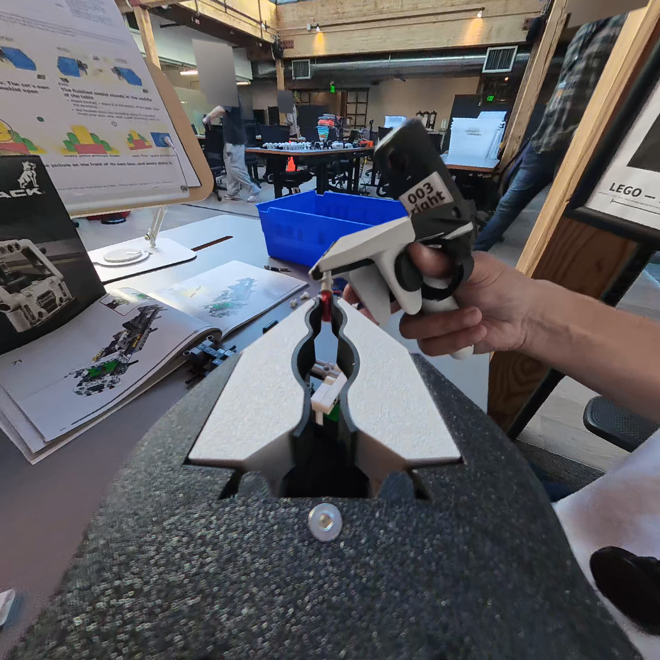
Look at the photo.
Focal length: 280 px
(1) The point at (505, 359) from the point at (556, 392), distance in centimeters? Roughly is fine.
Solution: about 76 cm
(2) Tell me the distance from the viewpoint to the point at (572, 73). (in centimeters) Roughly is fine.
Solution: about 153 cm
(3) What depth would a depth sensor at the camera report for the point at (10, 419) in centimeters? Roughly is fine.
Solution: about 25 cm
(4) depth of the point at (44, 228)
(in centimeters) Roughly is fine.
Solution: about 31 cm
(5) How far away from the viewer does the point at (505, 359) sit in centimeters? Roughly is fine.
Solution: about 82 cm
